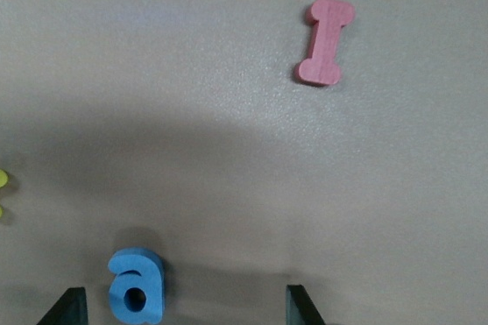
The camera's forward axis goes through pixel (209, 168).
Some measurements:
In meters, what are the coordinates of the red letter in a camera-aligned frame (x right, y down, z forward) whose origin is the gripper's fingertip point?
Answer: (0.056, -0.109, -0.032)
